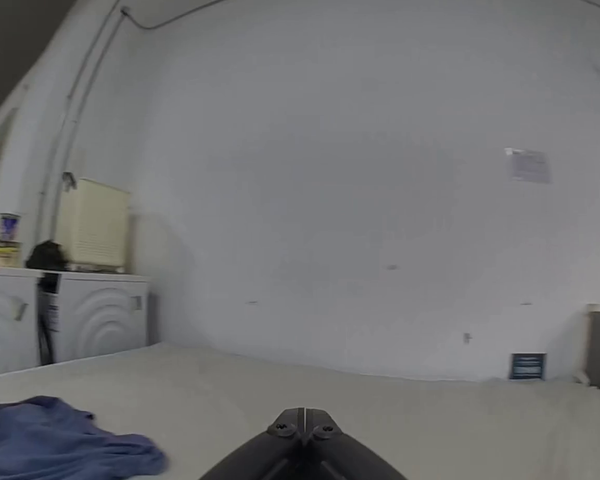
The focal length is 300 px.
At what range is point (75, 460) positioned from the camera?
295mm

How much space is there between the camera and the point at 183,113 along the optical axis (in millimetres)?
1812

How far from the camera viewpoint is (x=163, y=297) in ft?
5.257

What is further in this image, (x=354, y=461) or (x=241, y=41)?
(x=241, y=41)

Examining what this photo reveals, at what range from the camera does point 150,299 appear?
163.5 cm

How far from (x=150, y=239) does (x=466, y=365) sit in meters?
1.856

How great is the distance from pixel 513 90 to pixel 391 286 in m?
1.239

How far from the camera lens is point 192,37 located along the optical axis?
6.549 feet

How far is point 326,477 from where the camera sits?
0.219ft

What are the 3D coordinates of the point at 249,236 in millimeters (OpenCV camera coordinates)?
(-253, -22, 1477)

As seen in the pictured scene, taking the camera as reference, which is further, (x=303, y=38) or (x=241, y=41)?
(x=241, y=41)

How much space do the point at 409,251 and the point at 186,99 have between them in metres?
1.735

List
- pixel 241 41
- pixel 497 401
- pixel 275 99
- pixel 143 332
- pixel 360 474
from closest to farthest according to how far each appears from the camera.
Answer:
pixel 360 474
pixel 497 401
pixel 143 332
pixel 275 99
pixel 241 41

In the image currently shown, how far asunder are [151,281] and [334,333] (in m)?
1.154

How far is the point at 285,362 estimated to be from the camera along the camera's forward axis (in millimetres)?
1296

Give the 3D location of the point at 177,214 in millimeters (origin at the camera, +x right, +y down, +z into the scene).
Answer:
(-721, -164, 1662)

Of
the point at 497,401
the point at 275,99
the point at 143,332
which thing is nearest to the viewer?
the point at 497,401

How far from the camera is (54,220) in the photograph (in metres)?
1.646

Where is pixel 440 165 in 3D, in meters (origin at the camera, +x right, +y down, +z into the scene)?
(0.636, -0.357, 1.240)

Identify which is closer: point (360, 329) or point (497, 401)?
point (497, 401)

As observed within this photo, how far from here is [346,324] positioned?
1244mm

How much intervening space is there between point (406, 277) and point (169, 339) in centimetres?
132.7

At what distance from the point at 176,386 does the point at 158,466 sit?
442 mm
